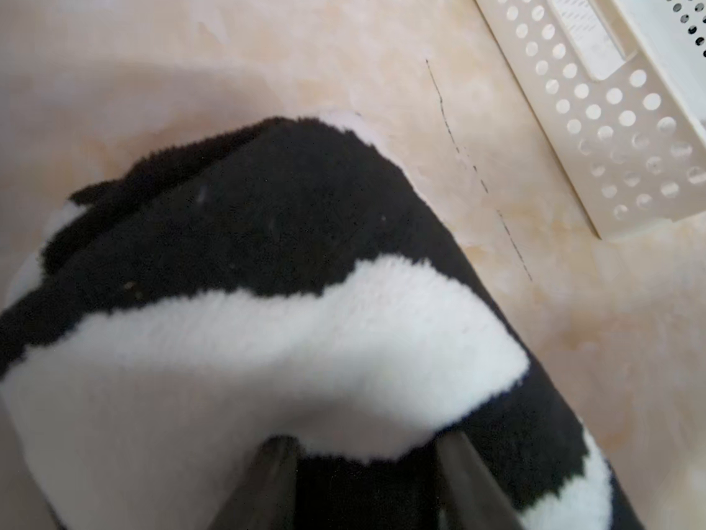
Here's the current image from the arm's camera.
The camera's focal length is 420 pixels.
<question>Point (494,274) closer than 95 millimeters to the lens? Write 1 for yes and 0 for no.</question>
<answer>0</answer>
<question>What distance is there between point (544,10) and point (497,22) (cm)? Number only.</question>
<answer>4.1</answer>
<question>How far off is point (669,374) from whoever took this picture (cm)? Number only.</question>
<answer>26.2</answer>
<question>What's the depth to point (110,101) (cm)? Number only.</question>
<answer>16.5</answer>
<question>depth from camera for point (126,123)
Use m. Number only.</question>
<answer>0.166</answer>
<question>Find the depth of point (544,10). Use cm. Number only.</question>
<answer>25.9</answer>
